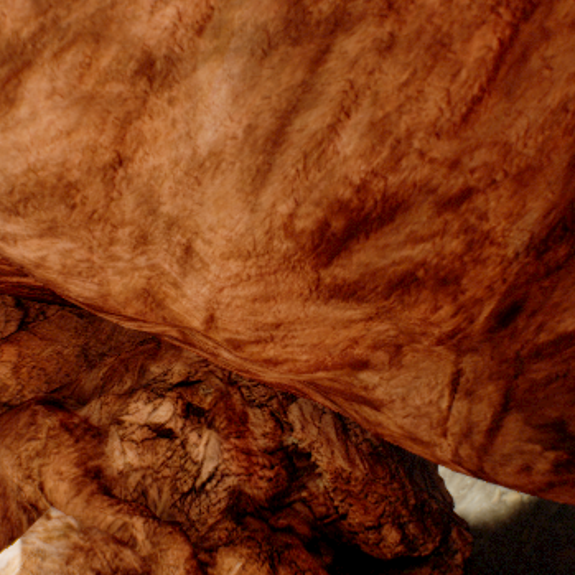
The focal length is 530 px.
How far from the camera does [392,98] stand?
508cm

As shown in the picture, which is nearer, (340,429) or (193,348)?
(193,348)

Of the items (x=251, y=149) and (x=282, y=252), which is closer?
(x=251, y=149)

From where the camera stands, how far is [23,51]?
16.8ft

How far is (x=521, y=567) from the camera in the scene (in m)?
28.1

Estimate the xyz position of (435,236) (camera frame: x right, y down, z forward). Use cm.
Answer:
(168, -58, 615)

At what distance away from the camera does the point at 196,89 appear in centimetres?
543

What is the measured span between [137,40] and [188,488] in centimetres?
1068

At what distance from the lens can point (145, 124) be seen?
18.5 ft

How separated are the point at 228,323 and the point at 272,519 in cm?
810

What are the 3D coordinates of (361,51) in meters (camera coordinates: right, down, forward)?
(0.69, -2.23, 5.06)

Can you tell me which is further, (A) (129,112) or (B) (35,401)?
(B) (35,401)

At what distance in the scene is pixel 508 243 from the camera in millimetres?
6231

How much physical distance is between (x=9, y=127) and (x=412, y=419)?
699cm

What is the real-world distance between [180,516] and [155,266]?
26.7 feet

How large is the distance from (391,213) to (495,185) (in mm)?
1142

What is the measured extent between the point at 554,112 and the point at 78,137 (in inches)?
192

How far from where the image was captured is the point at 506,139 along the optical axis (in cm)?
543

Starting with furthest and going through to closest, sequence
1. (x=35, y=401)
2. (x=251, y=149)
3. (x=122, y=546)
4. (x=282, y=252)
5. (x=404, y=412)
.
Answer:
1. (x=35, y=401)
2. (x=122, y=546)
3. (x=404, y=412)
4. (x=282, y=252)
5. (x=251, y=149)

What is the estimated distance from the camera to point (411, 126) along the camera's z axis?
5.19m

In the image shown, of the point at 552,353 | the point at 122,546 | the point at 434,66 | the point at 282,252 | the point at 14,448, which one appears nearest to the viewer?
the point at 434,66

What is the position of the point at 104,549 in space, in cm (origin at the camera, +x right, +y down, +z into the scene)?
(-389, 554, 1092)

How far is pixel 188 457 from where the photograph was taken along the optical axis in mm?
13042
